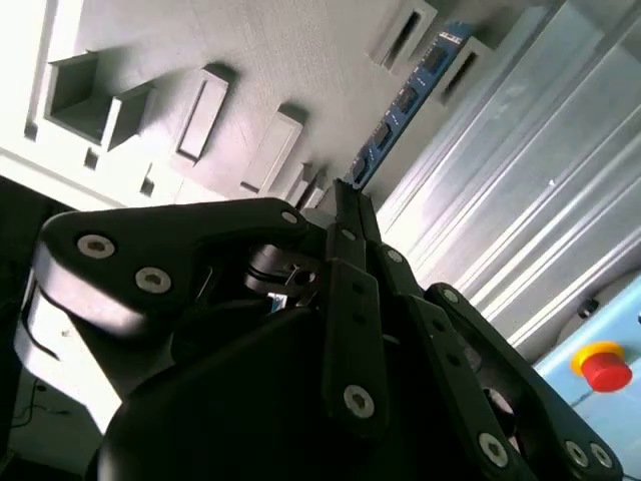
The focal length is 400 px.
(1) Can you tell if the surface at (494, 299) is closer to the camera than the grey fixture plate at (251, 60)? Return a boolean.
Solution: False
(2) Depth check: which is nearer the camera, the surface at (285, 141) or the red button at (606, 366)?
Solution: The surface at (285, 141).
(3) The surface at (542, 385) or the surface at (98, 361), which one's closer?
Solution: The surface at (98, 361).
(4) Along the viewing direction, how far away is the surface at (174, 364)? (in cm) Round it. Say it as you would aloud.
Solution: Seven centimetres.
